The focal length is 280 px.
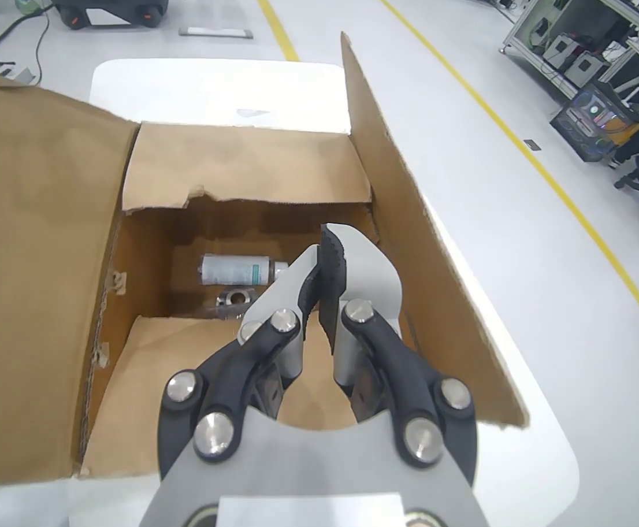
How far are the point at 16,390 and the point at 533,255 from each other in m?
1.80

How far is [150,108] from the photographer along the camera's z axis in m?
0.50

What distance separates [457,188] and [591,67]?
226.5 cm

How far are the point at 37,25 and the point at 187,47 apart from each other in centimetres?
96.2

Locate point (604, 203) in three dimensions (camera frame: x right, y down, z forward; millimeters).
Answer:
(2011, -418, 1794)

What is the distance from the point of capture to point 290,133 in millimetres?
309

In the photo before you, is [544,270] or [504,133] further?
[504,133]

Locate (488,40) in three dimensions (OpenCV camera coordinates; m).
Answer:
(1.894, -2.507, 2.827)

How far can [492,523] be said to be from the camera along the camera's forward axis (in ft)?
1.03

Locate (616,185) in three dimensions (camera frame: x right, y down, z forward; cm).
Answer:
(230.4, -59.9, 194.4)

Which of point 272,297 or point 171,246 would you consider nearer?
point 272,297

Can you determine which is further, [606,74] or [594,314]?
[606,74]

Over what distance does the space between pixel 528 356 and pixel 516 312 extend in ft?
0.62

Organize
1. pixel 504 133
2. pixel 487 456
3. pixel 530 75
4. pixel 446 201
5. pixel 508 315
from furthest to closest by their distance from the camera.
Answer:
pixel 530 75 → pixel 504 133 → pixel 446 201 → pixel 508 315 → pixel 487 456

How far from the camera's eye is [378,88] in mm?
1848

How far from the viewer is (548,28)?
2.40 m

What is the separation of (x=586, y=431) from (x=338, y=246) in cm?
155.6

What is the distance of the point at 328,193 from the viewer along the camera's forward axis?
0.878ft

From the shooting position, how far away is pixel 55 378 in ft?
0.56

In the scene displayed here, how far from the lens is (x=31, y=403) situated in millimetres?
159

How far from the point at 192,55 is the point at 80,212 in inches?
77.09

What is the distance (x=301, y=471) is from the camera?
5.6 centimetres

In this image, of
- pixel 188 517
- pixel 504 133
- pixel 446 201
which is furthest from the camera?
pixel 504 133
